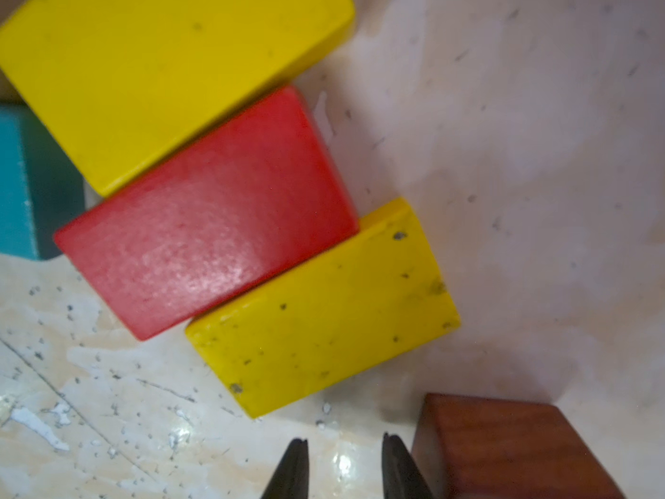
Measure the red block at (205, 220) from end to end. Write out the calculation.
Real span ≈ 6.2 cm
Opposite edges: (89, 283), (328, 155)
Span in pixels = sqrt((328 - 89)^2 + (283 - 155)^2) = 271 px
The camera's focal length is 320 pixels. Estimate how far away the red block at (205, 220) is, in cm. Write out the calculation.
Distance from the camera = focal length * real span / span in pixels = 320 * 6.2 / 271 = 7.3 cm
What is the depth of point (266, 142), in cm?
6.4
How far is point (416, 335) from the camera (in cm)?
8.0
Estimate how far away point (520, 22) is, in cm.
6.9
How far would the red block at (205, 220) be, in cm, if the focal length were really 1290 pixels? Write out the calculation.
Distance from the camera = focal length * real span / span in pixels = 1290 * 6.2 / 271 = 29.5 cm
